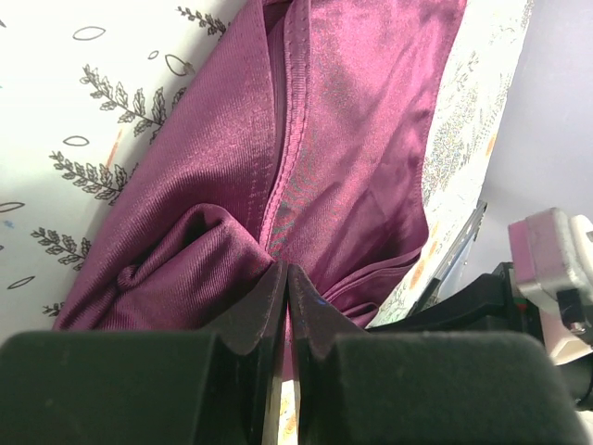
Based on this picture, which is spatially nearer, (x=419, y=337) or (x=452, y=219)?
(x=419, y=337)

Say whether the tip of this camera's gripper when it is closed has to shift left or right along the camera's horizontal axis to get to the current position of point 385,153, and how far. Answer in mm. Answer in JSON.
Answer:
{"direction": "right", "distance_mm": 60}

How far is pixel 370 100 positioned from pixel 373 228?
9.3 cm

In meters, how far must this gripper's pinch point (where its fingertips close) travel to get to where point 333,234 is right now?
0.059

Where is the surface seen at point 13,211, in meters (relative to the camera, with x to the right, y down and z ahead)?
(-0.059, -0.003, 0.076)

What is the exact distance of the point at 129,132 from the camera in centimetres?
9.0

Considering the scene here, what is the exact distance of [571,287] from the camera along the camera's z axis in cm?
15.2

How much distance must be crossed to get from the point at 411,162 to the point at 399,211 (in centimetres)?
3.6

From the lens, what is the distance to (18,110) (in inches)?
2.77

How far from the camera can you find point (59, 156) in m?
0.079

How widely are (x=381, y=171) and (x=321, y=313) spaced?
0.153m

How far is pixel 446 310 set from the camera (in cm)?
23.9

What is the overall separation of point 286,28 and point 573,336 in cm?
20.8

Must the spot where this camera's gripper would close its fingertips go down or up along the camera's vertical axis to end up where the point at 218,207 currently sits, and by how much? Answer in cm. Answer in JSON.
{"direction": "up", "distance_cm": 2.4}

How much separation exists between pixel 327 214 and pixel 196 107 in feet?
0.337

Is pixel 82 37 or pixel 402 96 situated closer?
pixel 82 37

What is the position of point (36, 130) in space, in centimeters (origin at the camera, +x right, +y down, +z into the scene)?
(-5.2, -2.0, 7.4)

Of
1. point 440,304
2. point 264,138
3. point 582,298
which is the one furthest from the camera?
point 440,304

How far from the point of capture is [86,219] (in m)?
0.089

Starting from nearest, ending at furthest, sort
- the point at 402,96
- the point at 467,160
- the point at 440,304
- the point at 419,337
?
the point at 419,337, the point at 402,96, the point at 440,304, the point at 467,160

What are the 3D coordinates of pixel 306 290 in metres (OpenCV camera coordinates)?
(0.005, 0.019, 0.108)

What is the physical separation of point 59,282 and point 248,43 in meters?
0.083

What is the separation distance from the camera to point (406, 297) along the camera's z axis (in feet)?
1.335

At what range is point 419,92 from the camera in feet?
0.746

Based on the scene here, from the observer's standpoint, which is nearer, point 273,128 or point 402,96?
point 273,128

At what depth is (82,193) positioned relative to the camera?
0.086m

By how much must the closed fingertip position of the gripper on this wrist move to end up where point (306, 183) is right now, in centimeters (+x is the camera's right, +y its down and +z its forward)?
(0.9, -3.7, 1.3)
